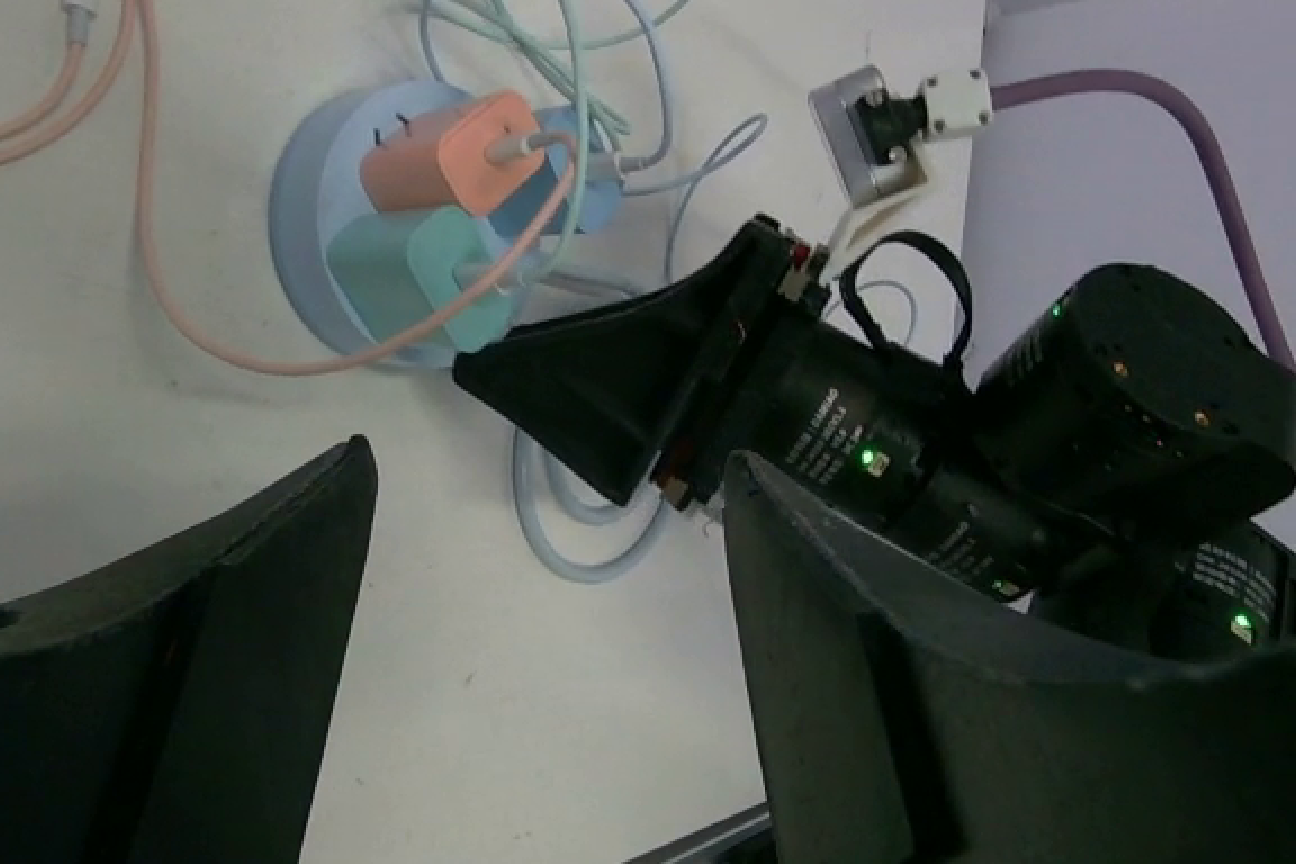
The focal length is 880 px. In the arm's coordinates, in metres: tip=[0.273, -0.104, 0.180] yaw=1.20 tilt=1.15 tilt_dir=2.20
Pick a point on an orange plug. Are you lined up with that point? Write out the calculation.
Orange plug: pixel (433, 165)
Going straight down, the gripper lands at: (123, 413)
Gap right in the image ≈ 0.057 m
Gap up in the image ≈ 0.074 m
Image right, in the arm's axes = (cos(yaw), sin(yaw)) = (cos(1.20), sin(1.20)) = (0.362, 0.932)
Image up, in the arm's axes = (-sin(yaw), cos(yaw)) = (-0.932, 0.362)
Move = gap right × image right + gap up × image up = 0.057 × (0.362, 0.932) + 0.074 × (-0.932, 0.362) = (-0.048, 0.080) m
Target = tip + move = (0.273, -0.104) + (-0.048, 0.080) = (0.225, -0.024) m
Distance to move = √((-0.048)² + 0.080²) = 0.093 m
Lined up (within 0.02 m)? 0.093 ≥ 0.02, so no
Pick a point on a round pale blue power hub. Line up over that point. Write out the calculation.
Round pale blue power hub: pixel (318, 196)
Going straight down, the gripper lands at: (123, 413)
Gap right in the image ≈ 0.045 m
Gap up in the image ≈ 0.067 m
Image right, in the arm's axes = (cos(yaw), sin(yaw)) = (cos(1.20), sin(1.20)) = (0.362, 0.932)
Image up, in the arm's axes = (-sin(yaw), cos(yaw)) = (-0.932, 0.362)
Move = gap right × image right + gap up × image up = 0.045 × (0.362, 0.932) + 0.067 × (-0.932, 0.362) = (-0.046, 0.066) m
Target = tip + move = (0.273, -0.104) + (-0.046, 0.066) = (0.227, -0.038) m
Distance to move = √((-0.046)² + 0.066²) = 0.080 m
Already lined up (within 0.02 m)? 0.080 ≥ 0.02, so no
